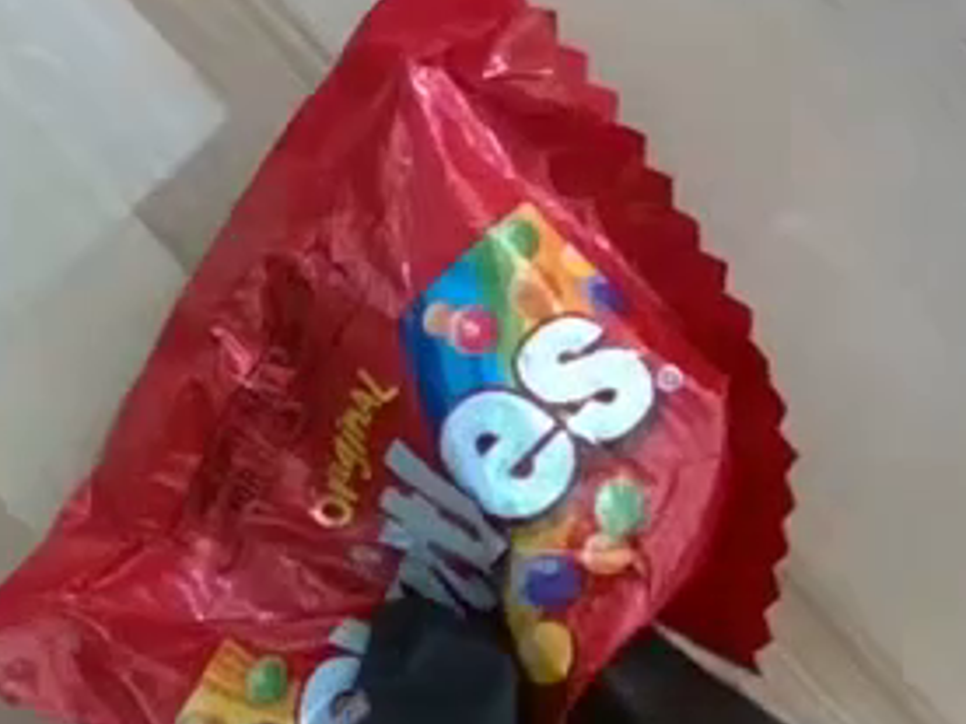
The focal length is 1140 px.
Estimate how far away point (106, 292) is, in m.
0.12
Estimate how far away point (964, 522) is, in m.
0.11
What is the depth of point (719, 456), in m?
0.09
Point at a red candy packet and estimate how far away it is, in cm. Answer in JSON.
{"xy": [449, 414], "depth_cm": 9.4}
